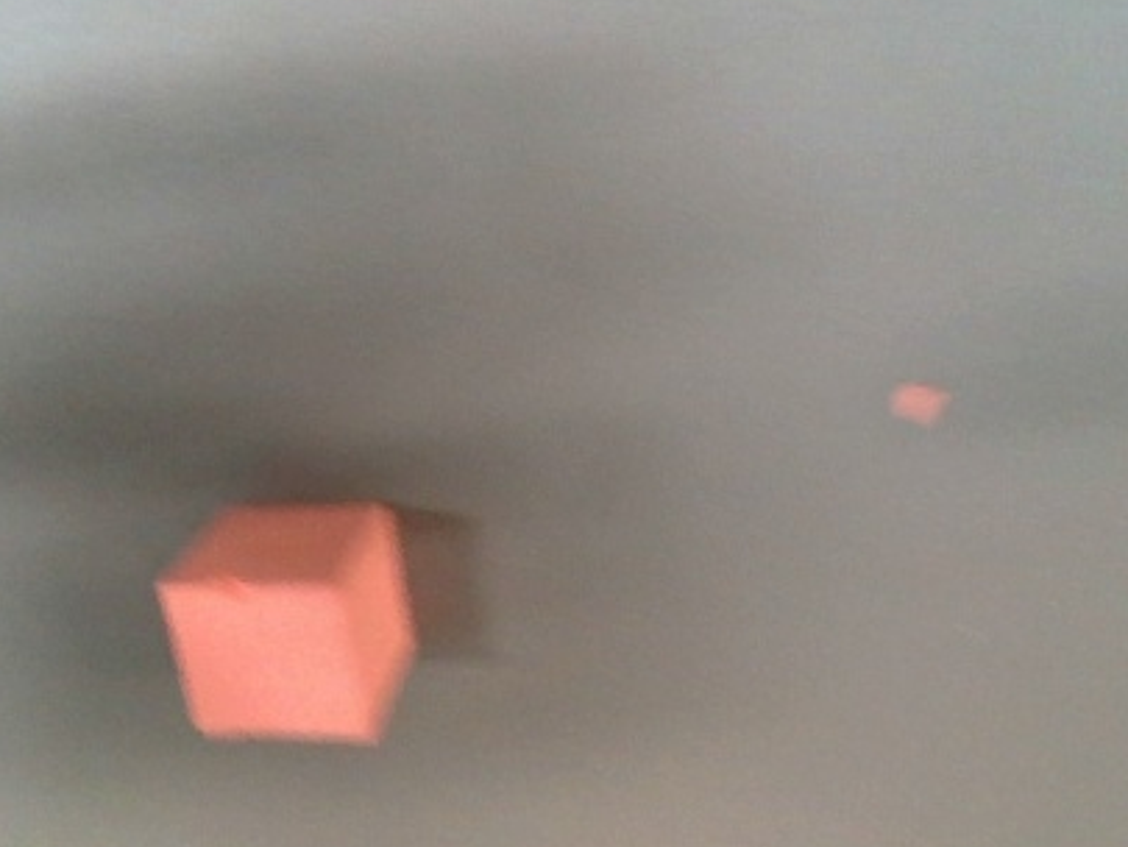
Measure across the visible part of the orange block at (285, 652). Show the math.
Actual span ~ 8.1 cm
Opposite edges: (285, 505), (285, 739)
Span in pixels = 739 - 505 = 234 px
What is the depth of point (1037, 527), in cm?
34.4
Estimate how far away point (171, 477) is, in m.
0.40
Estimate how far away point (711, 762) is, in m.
0.41
